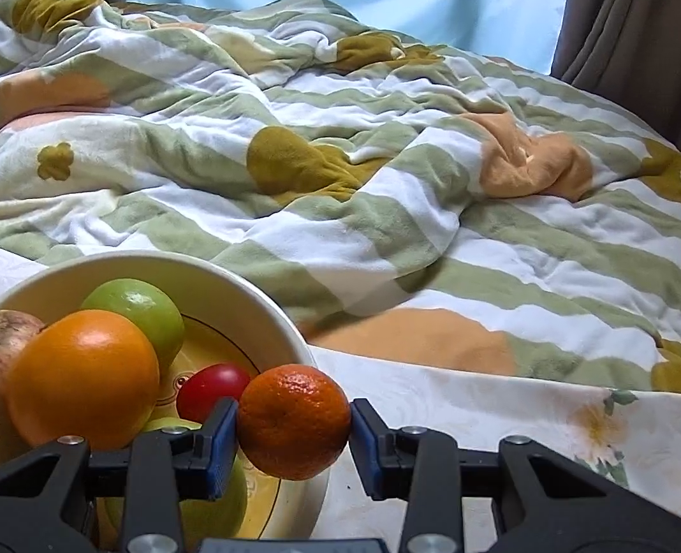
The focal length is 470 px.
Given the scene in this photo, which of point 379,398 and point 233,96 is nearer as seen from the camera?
point 379,398

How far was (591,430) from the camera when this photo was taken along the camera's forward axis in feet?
0.725

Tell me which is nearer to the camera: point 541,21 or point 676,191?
point 676,191

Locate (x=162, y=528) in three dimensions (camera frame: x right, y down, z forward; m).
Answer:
(-0.025, 0.037, 0.059)

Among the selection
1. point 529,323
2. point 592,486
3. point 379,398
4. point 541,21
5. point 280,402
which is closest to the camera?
point 592,486

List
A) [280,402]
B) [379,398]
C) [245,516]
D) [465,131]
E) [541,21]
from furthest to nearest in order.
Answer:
1. [541,21]
2. [465,131]
3. [379,398]
4. [245,516]
5. [280,402]

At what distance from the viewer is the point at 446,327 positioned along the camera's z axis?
17.18 inches

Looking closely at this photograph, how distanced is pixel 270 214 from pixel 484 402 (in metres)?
0.397

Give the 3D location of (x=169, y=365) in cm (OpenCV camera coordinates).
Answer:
(-7.7, 4.0, 20.3)

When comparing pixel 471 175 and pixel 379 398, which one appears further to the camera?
pixel 471 175

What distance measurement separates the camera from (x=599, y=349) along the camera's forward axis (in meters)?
0.415

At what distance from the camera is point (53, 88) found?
676 millimetres

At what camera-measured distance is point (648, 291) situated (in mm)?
531

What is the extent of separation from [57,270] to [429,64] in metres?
0.798

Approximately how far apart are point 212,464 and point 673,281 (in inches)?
25.98

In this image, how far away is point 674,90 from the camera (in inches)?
35.96

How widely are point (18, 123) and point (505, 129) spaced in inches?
31.37

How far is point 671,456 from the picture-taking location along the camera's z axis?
0.200 m

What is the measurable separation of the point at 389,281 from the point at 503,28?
3.367 ft

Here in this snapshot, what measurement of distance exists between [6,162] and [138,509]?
724 millimetres

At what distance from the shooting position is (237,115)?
634 millimetres

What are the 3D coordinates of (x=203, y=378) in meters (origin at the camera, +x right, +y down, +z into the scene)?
(-0.058, 0.043, 0.192)

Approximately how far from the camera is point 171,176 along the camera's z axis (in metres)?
0.608
